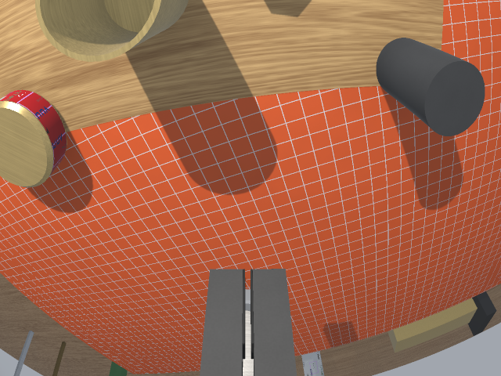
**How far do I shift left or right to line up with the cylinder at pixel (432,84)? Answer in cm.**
10.8 cm right.

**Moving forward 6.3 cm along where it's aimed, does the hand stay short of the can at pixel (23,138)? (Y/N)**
Y.

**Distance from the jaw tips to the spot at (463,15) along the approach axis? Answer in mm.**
Around 156 mm.

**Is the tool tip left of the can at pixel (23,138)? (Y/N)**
N.

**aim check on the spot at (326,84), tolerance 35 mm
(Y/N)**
N.

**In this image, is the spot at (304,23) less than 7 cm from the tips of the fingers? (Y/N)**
N.

